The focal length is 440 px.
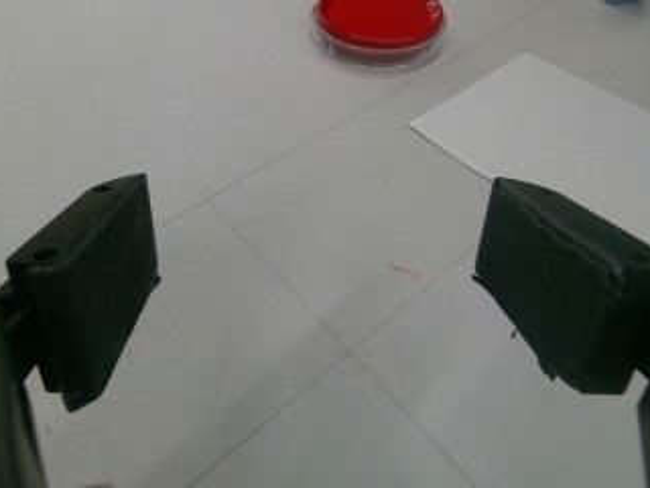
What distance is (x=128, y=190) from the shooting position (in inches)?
3.68

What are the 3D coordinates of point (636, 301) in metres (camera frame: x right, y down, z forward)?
(0.046, 0.009, 0.069)

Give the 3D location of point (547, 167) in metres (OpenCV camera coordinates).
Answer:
(0.104, -0.036, 0.216)

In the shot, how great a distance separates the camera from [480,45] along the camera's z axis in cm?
27.7

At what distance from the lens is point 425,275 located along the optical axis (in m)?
0.178

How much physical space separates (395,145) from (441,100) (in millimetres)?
46

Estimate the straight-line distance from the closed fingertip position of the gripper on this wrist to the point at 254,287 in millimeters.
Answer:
70

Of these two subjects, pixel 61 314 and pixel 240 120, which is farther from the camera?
pixel 240 120

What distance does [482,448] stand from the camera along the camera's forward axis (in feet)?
0.466

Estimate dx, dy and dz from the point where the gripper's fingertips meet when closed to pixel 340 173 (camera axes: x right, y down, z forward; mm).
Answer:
(11, -28, 100)

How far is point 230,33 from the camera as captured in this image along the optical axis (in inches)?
10.77

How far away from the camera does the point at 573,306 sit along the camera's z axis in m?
0.076

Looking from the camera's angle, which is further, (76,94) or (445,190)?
(76,94)

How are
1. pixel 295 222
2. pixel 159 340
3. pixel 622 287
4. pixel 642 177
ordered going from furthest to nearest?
pixel 642 177 → pixel 295 222 → pixel 159 340 → pixel 622 287

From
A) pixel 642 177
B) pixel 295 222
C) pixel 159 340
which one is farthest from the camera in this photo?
pixel 642 177

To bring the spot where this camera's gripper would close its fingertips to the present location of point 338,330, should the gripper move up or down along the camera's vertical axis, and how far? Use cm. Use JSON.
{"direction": "down", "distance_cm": 3.6}

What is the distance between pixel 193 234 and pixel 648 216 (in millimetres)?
197

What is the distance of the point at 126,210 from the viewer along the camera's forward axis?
0.301 feet

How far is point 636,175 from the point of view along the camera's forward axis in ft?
0.710

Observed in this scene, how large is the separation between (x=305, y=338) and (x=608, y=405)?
0.102 metres

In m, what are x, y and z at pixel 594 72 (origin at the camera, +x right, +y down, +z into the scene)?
(0.154, -0.099, 0.265)

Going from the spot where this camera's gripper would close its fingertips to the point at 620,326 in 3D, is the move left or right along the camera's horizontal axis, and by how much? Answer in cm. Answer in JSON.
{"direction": "right", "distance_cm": 4.9}

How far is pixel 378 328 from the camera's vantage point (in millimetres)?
163

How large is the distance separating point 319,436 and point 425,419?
0.035 metres

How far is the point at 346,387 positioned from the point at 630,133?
0.199 meters

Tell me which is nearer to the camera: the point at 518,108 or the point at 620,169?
the point at 620,169
